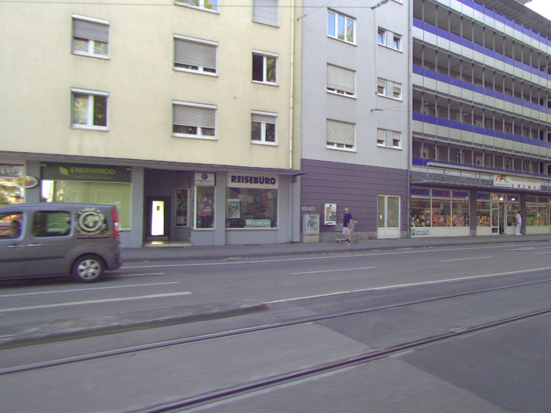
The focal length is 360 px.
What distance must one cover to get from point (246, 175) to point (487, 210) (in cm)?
1867

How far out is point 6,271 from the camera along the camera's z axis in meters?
7.74

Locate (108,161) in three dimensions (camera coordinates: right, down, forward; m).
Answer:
(-6.60, -1.70, 14.69)

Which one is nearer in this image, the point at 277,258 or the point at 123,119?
the point at 277,258

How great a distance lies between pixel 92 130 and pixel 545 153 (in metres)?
33.5

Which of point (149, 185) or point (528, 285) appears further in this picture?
point (149, 185)

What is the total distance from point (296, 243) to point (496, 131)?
1918 centimetres

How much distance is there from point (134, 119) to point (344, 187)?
10.4 meters

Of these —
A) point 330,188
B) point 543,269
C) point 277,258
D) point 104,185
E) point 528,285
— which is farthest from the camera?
point 330,188

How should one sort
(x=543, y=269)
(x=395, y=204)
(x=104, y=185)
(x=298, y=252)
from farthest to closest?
(x=395, y=204) > (x=104, y=185) > (x=298, y=252) > (x=543, y=269)

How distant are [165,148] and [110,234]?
7367 mm

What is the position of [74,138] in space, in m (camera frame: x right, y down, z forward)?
(-7.66, -2.49, 14.17)

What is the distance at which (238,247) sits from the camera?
14572mm

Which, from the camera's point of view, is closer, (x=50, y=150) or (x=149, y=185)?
(x=50, y=150)

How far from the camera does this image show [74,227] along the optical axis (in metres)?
8.24

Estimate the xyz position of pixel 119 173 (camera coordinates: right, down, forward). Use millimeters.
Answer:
(-6241, -1291, 14843)

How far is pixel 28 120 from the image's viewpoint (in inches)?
539

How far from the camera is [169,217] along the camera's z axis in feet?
59.1

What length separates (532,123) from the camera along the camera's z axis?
30.4 m

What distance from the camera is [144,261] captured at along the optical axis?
37.2 ft

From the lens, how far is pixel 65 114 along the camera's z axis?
46.2 ft

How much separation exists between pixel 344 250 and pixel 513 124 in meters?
24.8

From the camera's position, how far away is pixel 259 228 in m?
16.9
